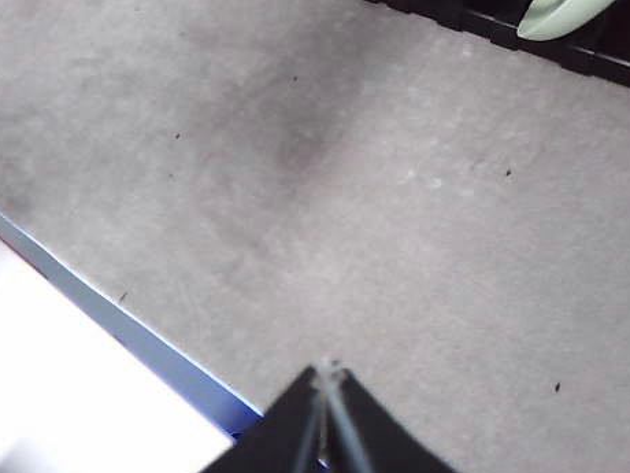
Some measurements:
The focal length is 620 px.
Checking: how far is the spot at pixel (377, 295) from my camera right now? About 462mm.
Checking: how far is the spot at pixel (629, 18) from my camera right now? About 488mm.
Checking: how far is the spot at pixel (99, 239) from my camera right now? About 555mm.
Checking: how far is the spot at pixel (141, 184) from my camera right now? About 569mm.
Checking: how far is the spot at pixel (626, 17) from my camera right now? About 489mm.
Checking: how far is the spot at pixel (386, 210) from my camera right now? About 489mm.
